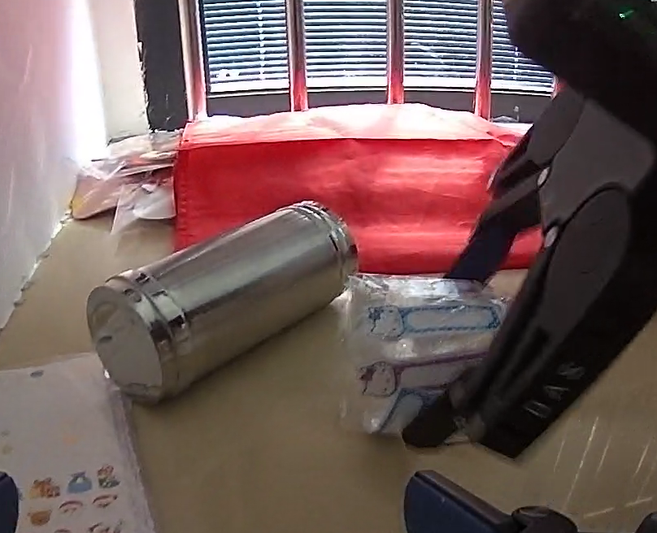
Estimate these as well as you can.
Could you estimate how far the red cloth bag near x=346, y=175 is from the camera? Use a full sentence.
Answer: In camera coordinates, the red cloth bag near x=346, y=175 has a depth of 50.5 centimeters.
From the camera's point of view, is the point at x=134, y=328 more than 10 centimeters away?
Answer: Yes
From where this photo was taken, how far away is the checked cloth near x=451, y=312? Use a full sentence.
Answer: I can't see the checked cloth here.
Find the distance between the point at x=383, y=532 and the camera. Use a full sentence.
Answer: The point at x=383, y=532 sits 21.0 centimeters from the camera.
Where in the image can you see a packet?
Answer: x=419, y=346
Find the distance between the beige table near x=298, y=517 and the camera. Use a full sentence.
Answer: The beige table near x=298, y=517 is at a depth of 21.6 centimeters.
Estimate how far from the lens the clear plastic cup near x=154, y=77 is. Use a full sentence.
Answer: I can't answer that: there isn't a clear plastic cup in the photo.
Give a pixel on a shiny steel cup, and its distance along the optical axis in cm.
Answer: x=224, y=303, 28.3 centimeters
